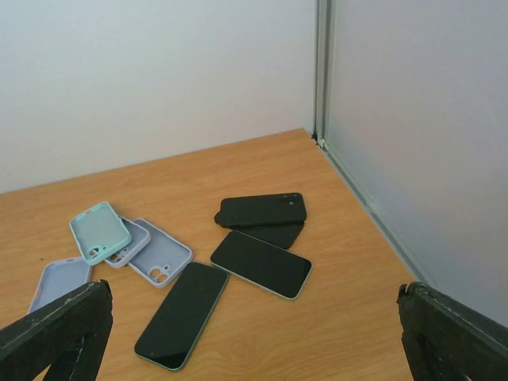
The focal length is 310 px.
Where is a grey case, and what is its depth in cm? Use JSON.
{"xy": [164, 257], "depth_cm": 49.2}
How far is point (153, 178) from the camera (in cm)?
66.4
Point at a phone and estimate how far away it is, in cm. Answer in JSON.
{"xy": [167, 343], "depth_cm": 38.6}
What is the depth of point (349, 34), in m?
0.54
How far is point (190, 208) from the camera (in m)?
0.58
